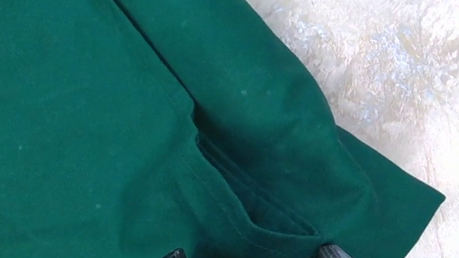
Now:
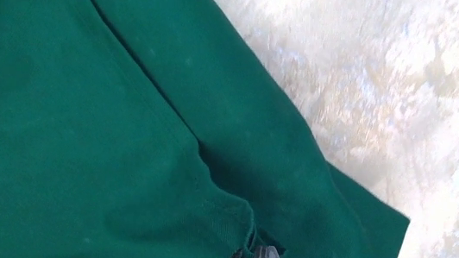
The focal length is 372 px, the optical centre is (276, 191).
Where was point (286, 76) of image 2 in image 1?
[309, 51]
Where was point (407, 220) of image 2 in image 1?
[441, 195]
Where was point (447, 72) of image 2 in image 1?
out of view
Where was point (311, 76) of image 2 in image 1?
[336, 49]
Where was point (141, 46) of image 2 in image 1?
[142, 14]
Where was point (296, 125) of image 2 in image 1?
[299, 81]
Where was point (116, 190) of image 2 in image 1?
[124, 157]
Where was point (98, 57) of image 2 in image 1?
[107, 30]
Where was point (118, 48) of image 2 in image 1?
[123, 19]
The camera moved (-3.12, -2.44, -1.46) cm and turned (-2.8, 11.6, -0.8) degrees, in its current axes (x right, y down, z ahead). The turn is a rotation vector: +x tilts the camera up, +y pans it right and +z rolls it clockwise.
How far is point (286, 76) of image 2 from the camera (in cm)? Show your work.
Match in image 1: (309, 51)
Lens distortion: small
Corrected for the turn = (309, 51) rotated by (2.8, -11.6, 0.8) degrees = (235, 29)
Disparity in x = 235 - 286 = -51 px
Pixels from centre = 235 - 276 = -41 px
Depth = (focal length · move right - pixels from centre · move ahead) / disparity = (372 · (-3.12) - (-41) · (-1.46)) / (-51) = (-1160.64 - 59.86) / (-51) = -1220.5 / (-51) = 23.9 cm
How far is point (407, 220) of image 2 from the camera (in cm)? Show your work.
Match in image 1: (441, 195)
Lens distortion: small
Corrected for the turn = (441, 195) rotated by (2.8, -11.6, 0.8) degrees = (357, 179)
Disparity in x = 357 - 407 = -50 px
Pixels from centre = 357 - 276 = 81 px
Depth = (focal length · move right - pixels from centre · move ahead) / disparity = (372 · (-3.12) - 81 · (-1.46)) / (-50) = (-1160.64 - (-118.26)) / (-50) = -1042.38 / (-50) = 20.8 cm
